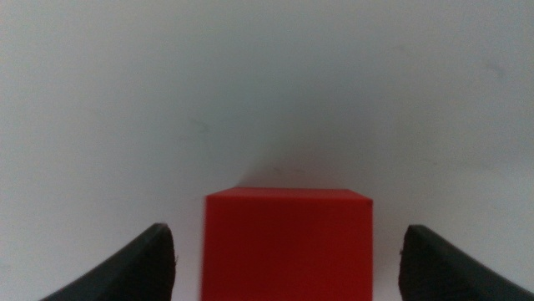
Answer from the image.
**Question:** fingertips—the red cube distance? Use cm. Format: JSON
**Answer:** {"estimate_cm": 0.7}

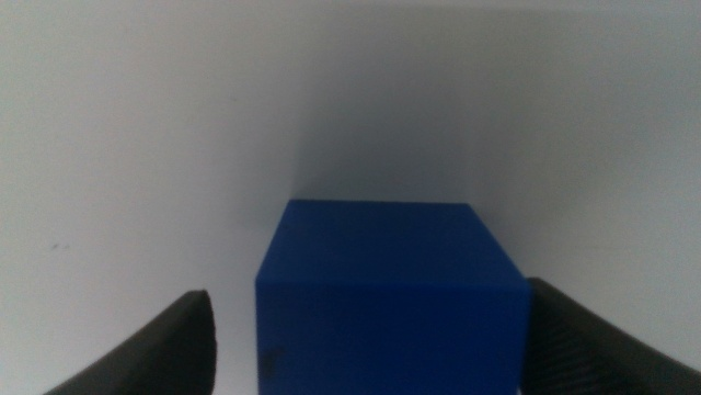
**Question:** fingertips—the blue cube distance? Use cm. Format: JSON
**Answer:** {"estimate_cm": 2.2}

